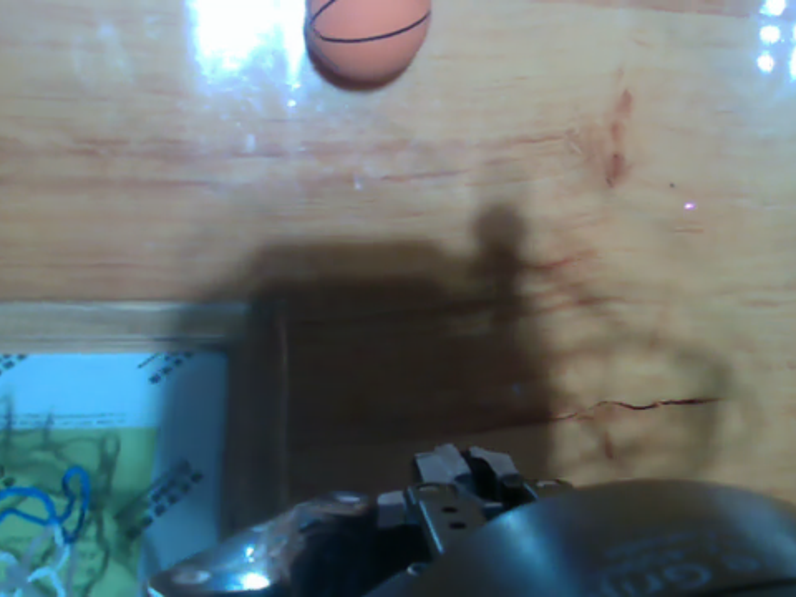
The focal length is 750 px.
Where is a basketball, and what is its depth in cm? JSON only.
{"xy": [365, 33], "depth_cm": 33.3}
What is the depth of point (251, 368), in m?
0.381
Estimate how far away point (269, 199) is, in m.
0.402
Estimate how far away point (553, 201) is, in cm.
41.3
